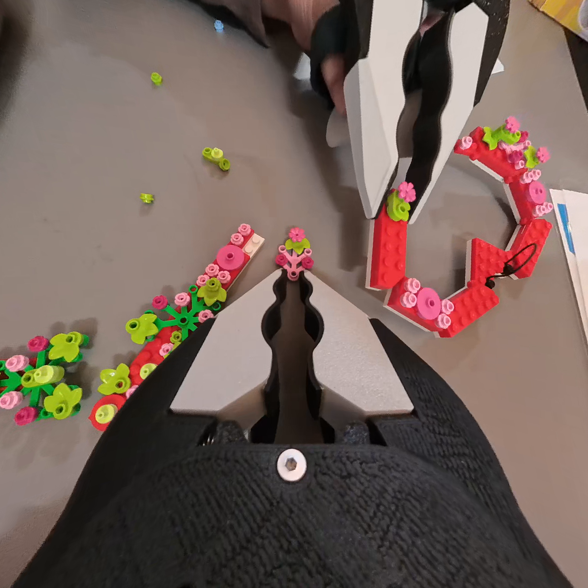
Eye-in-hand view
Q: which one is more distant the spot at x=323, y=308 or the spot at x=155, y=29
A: I think the spot at x=155, y=29.
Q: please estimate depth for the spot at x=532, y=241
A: Around 16.4cm.
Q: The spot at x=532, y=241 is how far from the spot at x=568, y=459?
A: Roughly 13.1cm.
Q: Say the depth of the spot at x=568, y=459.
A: Depth: 13.9cm.
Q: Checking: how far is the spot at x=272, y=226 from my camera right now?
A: Its depth is about 16.4cm.
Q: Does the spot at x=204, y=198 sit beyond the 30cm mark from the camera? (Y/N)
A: N
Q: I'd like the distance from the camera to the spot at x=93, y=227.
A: 15.2cm.
